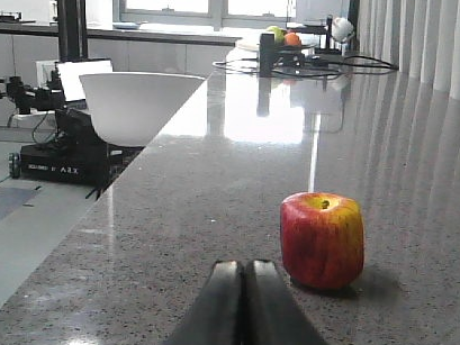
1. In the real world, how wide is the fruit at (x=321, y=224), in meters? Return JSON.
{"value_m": 0.061}
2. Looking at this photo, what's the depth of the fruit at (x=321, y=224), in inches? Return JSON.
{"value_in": 15.9}
